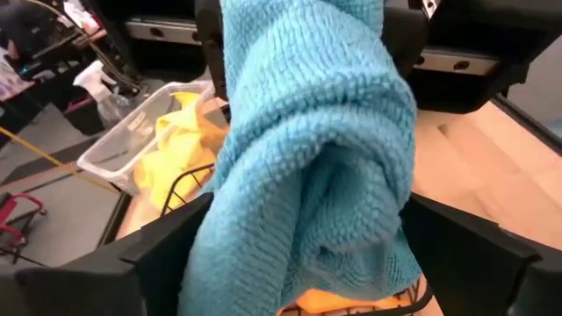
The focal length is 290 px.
Q1. In 3D, how far are the fingertips from the teal towel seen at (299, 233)? In cm, please. A rough figure will do.
A1. 3

